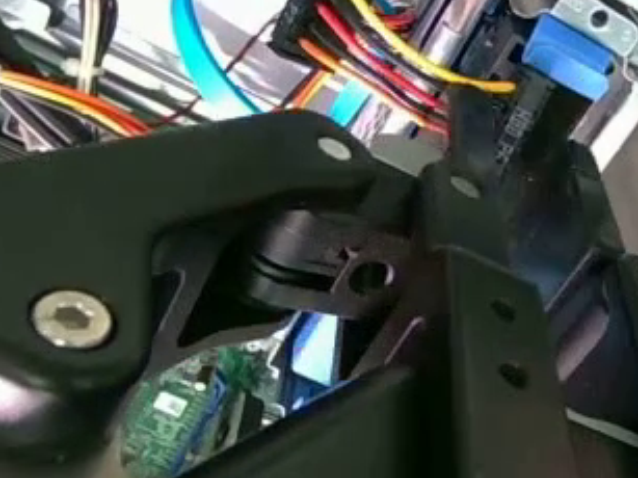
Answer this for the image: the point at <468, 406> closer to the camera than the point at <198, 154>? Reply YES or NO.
YES
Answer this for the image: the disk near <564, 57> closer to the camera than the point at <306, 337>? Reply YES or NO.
YES
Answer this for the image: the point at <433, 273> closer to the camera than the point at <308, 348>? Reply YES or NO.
YES
